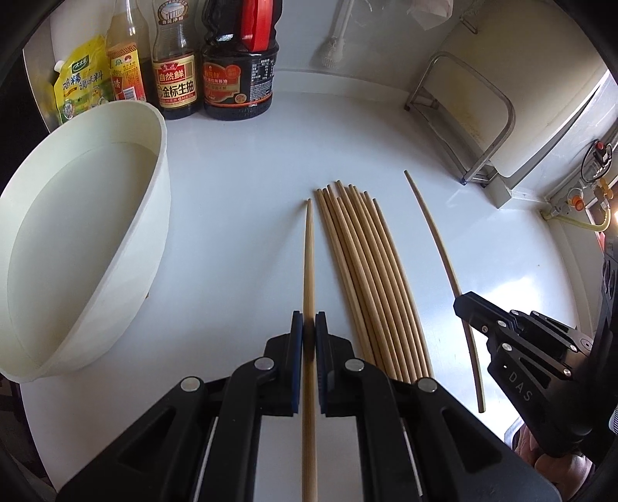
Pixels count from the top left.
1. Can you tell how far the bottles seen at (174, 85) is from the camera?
206 millimetres
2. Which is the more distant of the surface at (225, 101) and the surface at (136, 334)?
The surface at (225, 101)
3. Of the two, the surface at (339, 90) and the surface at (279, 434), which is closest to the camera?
The surface at (279, 434)
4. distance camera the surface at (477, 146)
317 millimetres
